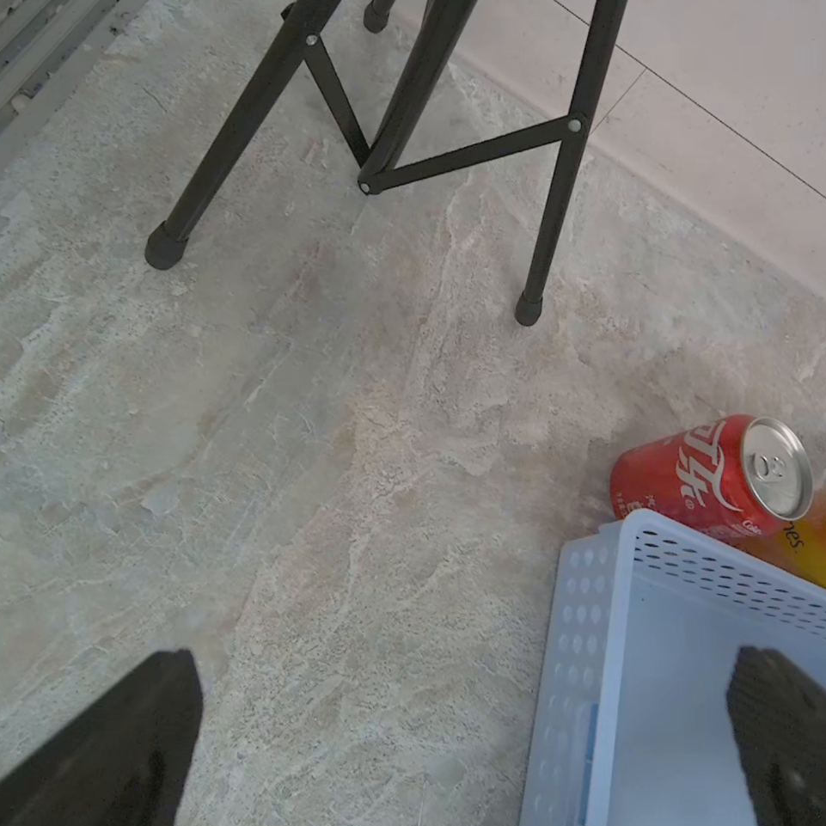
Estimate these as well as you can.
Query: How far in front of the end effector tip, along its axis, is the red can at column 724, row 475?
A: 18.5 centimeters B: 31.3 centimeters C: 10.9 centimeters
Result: A: 18.5 centimeters
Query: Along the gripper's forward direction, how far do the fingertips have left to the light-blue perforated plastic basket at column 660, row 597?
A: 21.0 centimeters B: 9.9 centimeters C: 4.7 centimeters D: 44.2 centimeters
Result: A: 21.0 centimeters
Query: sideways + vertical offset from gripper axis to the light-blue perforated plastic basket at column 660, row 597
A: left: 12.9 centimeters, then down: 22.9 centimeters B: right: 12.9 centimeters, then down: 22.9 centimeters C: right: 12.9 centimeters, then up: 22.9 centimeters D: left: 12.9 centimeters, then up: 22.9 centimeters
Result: B: right: 12.9 centimeters, then down: 22.9 centimeters
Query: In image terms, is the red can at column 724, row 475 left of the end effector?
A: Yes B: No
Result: B: No
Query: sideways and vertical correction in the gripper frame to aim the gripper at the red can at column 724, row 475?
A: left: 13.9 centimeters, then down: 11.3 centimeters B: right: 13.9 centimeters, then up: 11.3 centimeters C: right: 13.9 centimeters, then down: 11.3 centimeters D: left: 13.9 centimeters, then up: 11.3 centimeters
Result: C: right: 13.9 centimeters, then down: 11.3 centimeters
